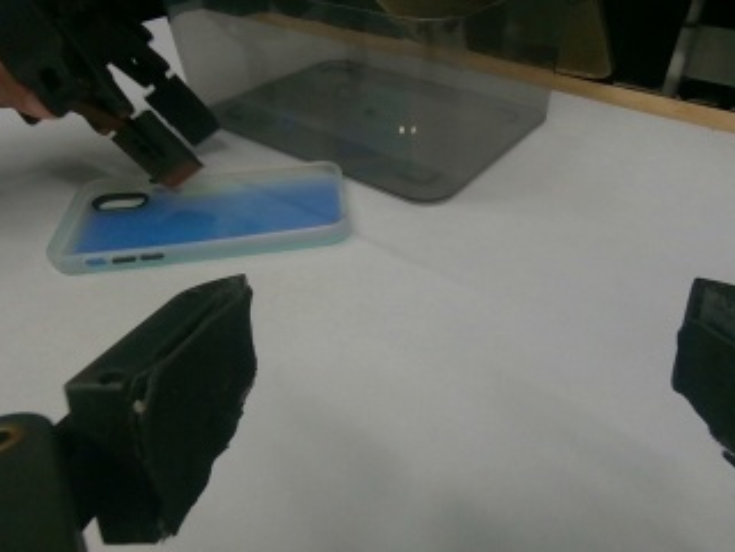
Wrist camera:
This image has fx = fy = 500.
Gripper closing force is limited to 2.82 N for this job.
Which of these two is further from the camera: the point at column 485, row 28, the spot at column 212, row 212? spot at column 212, row 212
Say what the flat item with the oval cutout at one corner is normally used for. Protecting a phone
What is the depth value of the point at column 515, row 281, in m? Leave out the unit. 0.231
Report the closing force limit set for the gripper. The gripper's closing force limit is 2.82 N.
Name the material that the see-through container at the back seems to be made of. Clear plastic
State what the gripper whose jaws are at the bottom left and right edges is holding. It isn't holding anything; its jaws are open and empty.
